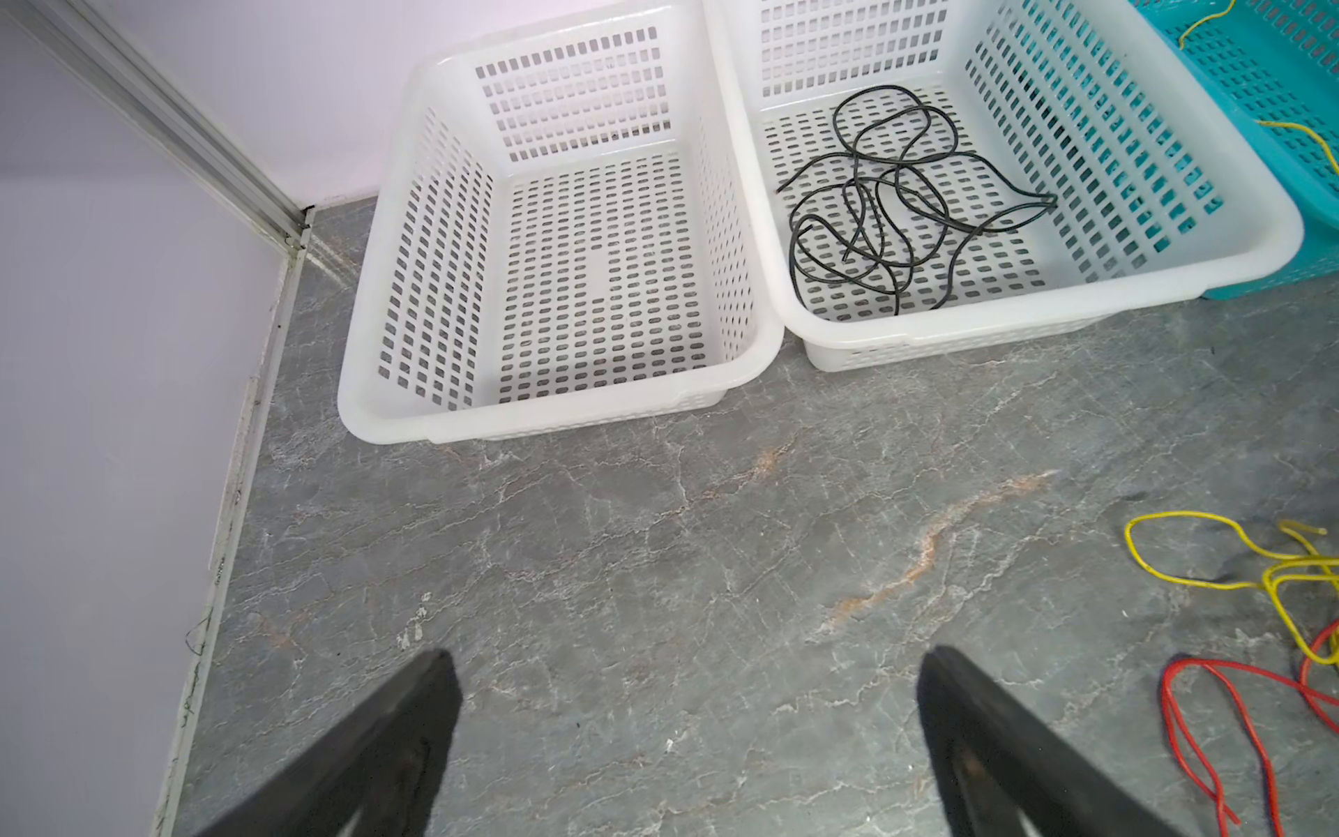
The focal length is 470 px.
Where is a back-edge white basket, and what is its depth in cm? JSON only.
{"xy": [1062, 85], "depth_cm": 34.0}
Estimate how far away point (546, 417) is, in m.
0.255
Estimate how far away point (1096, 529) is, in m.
0.290
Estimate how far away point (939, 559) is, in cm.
29.6
